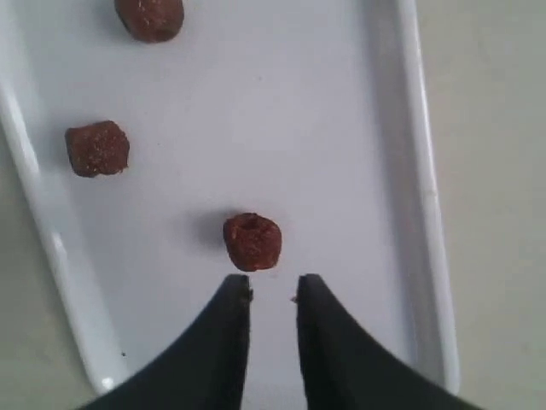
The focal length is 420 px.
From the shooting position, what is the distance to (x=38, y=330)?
0.248m

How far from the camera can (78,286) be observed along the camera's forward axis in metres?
0.230

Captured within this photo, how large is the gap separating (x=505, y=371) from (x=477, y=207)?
0.256ft

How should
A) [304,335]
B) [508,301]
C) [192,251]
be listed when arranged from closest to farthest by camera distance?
[304,335] < [508,301] < [192,251]

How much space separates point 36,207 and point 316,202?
14.3 cm

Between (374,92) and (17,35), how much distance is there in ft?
0.548

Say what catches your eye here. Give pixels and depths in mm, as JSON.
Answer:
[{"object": "tray", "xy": [341, 128], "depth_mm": 178}]

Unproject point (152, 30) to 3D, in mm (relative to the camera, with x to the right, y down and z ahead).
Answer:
(-47, -62, 166)

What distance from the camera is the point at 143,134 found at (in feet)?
0.651

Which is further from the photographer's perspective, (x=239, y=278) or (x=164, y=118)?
(x=164, y=118)

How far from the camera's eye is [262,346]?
21.6cm

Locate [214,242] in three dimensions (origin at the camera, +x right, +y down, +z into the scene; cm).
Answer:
(-2.8, 2.6, 20.6)

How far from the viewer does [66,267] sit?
227 mm

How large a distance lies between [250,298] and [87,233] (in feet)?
0.300

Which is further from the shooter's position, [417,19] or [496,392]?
[496,392]

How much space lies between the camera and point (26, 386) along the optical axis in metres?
0.263

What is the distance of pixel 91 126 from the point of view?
0.185 meters

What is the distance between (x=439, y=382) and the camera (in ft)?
0.645
